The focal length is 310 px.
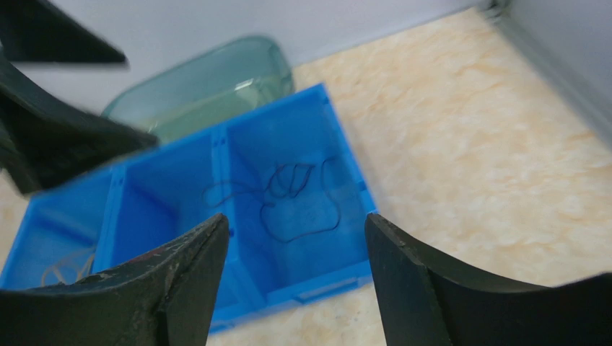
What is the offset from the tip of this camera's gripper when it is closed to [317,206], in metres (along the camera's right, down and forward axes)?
(0.020, 0.023, 0.286)

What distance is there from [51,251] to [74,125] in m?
0.38

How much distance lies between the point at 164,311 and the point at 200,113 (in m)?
0.61

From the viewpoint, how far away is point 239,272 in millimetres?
303

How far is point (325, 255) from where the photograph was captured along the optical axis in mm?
393

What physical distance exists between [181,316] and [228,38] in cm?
61.2

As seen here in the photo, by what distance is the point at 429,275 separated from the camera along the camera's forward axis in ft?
0.26

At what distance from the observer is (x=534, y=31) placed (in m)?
0.52

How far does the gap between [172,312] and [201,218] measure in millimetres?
419

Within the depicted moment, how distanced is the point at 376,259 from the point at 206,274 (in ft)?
0.22

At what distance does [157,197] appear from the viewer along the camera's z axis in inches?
18.47

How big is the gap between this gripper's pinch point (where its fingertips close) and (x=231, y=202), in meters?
0.21

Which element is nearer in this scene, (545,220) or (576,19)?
(545,220)

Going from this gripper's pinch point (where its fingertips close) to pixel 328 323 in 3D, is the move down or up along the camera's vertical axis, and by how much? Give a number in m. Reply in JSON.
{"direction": "down", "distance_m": 0.146}

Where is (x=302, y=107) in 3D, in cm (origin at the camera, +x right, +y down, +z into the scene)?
(-0.6, -8.9, 41.4)

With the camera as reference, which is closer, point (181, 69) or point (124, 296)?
point (124, 296)

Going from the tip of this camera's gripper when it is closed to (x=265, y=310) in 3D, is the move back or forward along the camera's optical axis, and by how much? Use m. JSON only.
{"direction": "forward", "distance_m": 0.181}

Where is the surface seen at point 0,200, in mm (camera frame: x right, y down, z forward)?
(-667, 54, 673)

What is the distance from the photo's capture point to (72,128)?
17.0 centimetres

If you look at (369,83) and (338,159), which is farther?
(369,83)

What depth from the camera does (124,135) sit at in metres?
0.19

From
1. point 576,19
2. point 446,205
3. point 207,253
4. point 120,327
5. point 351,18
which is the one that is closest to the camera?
point 120,327

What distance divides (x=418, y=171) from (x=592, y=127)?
0.715 ft

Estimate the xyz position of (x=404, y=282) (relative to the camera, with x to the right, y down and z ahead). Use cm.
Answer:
(3.0, 3.2, 9.4)

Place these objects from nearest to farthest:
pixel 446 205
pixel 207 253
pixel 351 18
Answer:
pixel 207 253
pixel 446 205
pixel 351 18

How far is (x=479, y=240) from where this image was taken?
1.155 feet

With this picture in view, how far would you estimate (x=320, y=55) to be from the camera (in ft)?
2.08
